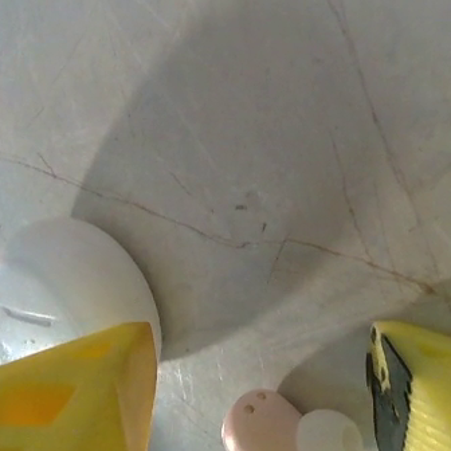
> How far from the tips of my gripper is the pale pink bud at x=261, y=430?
0.8 in
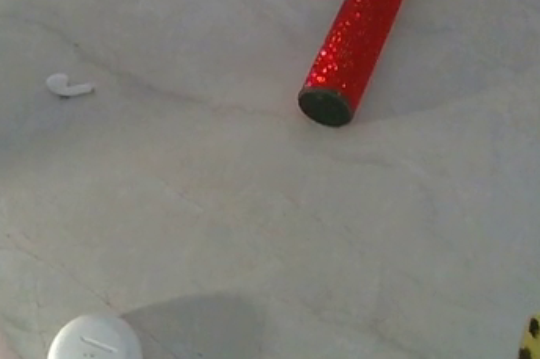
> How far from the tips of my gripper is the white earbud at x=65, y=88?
14.2 in
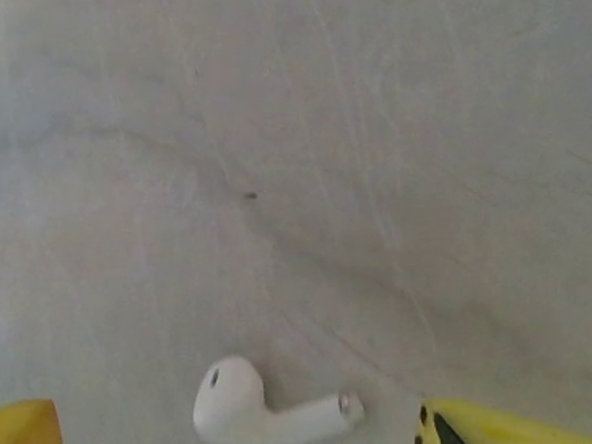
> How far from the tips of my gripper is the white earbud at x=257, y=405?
1.3 in
